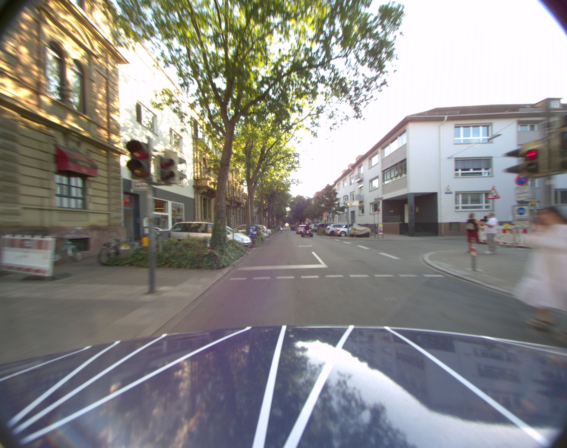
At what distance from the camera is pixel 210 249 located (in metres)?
7.73

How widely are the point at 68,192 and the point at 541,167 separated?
1413 cm

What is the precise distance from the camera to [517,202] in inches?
384

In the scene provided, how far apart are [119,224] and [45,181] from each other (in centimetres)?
327

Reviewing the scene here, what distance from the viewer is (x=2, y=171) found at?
19.2 ft

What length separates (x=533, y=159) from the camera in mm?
4178

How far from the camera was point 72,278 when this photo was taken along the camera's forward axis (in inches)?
228

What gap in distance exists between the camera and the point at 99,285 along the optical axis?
5.28 m

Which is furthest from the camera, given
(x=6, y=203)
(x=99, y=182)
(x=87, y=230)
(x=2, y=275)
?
(x=99, y=182)

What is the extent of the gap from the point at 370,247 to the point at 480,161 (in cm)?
1441

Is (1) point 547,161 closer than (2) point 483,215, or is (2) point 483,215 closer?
(1) point 547,161

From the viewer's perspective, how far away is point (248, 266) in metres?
8.03

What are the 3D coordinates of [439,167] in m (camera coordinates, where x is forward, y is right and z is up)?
(17.97, 13.96, 5.29)

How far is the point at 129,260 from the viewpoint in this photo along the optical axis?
22.2ft

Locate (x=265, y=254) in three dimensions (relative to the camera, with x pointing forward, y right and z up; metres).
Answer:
(11.13, -1.08, -1.57)

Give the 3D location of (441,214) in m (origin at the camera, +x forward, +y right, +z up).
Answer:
(18.01, 14.21, 1.05)

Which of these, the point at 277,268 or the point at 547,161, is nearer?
the point at 547,161

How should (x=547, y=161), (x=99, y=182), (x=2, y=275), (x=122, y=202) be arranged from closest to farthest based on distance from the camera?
(x=547, y=161) → (x=2, y=275) → (x=99, y=182) → (x=122, y=202)

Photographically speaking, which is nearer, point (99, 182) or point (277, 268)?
point (277, 268)

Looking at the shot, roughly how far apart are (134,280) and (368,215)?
1067 inches

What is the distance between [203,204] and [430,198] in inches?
911

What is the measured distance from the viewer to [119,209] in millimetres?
9956

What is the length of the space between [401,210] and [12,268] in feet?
91.5
